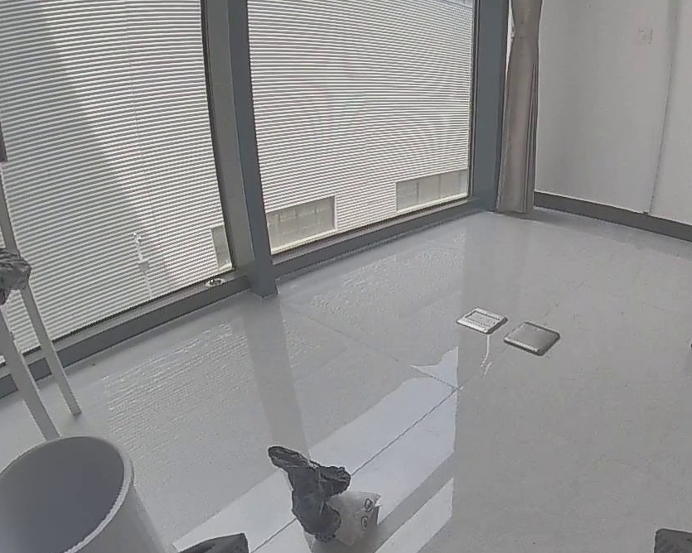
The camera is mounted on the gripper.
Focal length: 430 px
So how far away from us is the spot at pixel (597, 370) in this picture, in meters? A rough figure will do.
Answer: 0.9m
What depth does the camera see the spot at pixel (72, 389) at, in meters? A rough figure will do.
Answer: 1.1m
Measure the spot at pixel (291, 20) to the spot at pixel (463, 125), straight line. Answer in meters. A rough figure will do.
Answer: 1.1m
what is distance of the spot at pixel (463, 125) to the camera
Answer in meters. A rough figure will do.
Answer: 2.2m
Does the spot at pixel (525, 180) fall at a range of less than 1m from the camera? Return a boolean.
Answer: False
